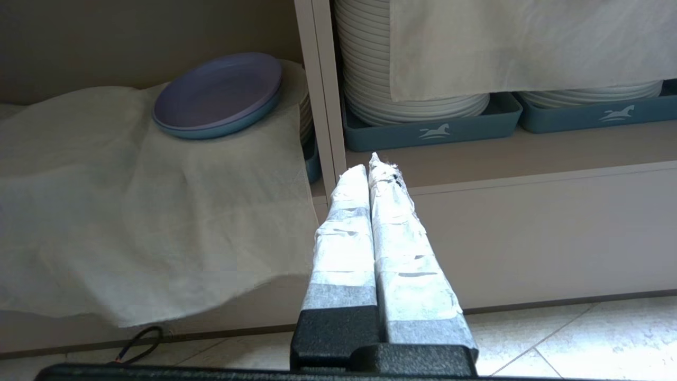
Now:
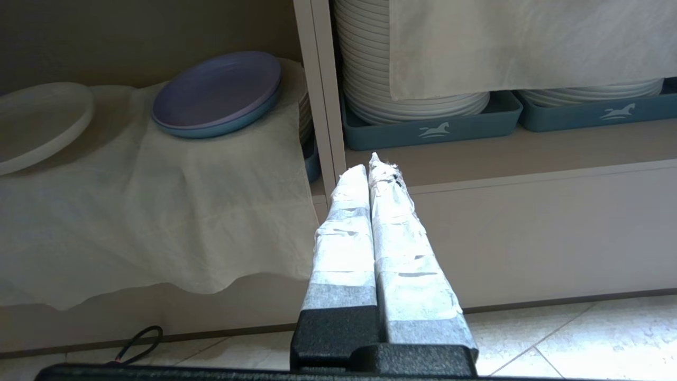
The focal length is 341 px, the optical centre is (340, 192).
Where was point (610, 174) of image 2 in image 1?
[609, 175]
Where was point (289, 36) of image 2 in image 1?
[289, 38]
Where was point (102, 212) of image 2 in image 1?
[103, 212]
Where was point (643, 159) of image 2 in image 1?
[642, 161]
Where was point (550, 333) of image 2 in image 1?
[550, 334]
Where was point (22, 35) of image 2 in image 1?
[24, 36]
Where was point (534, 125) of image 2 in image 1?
[534, 126]
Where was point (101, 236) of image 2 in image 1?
[102, 237]
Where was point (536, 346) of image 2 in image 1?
[536, 347]
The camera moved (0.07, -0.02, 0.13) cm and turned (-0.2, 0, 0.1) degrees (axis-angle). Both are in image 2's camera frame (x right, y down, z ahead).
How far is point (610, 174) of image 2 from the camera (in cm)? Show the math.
Same point in image 1: (609, 175)
Lens distortion: small
With the camera's turn undone = (609, 175) rotated by (0.2, 0, -0.1) degrees = (609, 173)
Parallax in x = 609 - 610 = -1 px, too small to triangulate
Depth by eye: about 45.5 cm
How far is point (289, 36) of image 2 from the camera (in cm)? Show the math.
Same point in image 1: (289, 38)
Lens distortion: small
With the camera's turn undone = (289, 38) rotated by (0.2, 0, -0.1) degrees = (289, 37)
Parallax in y = 37 - 36 = 1 px, too small to triangulate
Depth by eye: about 61.9 cm
